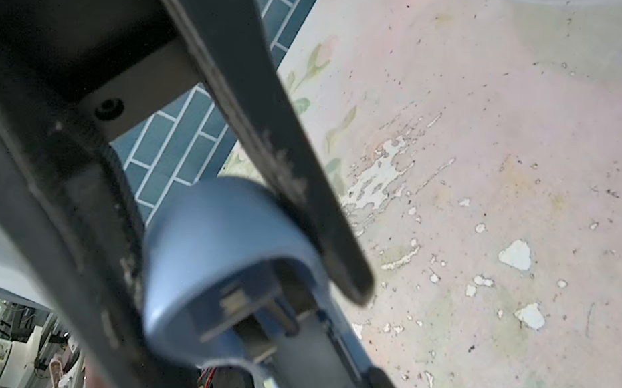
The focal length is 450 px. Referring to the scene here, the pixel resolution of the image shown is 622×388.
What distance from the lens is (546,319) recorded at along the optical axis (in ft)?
0.95

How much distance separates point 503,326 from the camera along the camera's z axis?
12.10 inches

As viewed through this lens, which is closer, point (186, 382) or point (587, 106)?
point (186, 382)

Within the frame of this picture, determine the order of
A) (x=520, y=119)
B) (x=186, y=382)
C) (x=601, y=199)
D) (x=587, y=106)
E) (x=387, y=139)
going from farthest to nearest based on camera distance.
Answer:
(x=387, y=139) > (x=520, y=119) > (x=587, y=106) > (x=601, y=199) > (x=186, y=382)

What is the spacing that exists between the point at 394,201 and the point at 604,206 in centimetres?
16.0

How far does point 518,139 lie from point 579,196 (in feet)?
0.19

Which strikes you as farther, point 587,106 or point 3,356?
point 3,356

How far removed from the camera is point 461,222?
35.2 cm

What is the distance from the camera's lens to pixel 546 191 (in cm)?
31.1

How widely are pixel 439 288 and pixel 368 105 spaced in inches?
7.95

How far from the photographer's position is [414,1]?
48.0 cm

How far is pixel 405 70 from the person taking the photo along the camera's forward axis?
45.4 centimetres

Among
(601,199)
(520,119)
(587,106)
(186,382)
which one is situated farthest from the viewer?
(520,119)

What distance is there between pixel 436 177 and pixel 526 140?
7.4cm

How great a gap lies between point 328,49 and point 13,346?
1.22m

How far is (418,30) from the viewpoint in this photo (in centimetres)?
46.0

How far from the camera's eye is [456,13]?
0.42m

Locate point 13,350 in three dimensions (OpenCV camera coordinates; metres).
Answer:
(-0.839, 0.407, 1.239)

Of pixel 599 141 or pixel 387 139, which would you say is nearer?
pixel 599 141

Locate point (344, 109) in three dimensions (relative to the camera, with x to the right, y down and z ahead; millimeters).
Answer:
(35, -93, 516)

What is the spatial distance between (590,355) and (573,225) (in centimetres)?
6.7

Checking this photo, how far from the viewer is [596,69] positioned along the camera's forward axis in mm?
309

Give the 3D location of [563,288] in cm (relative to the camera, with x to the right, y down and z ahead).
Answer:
(14.2, 4.8, 28.7)
